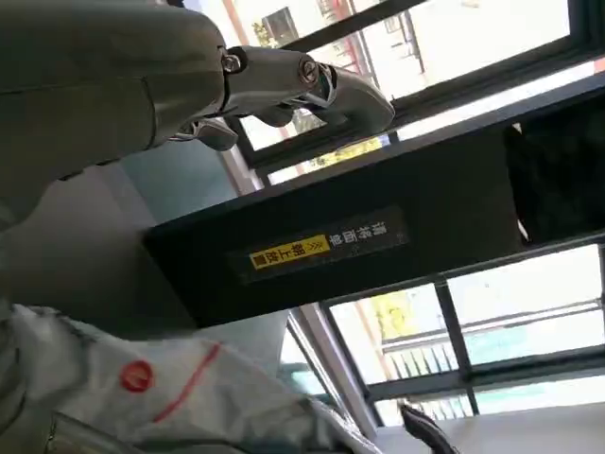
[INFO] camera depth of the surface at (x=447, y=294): 233 cm
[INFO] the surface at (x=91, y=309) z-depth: 33 cm
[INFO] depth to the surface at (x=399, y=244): 38 cm
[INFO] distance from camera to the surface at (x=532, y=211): 35 cm
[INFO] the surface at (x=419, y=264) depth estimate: 39 cm
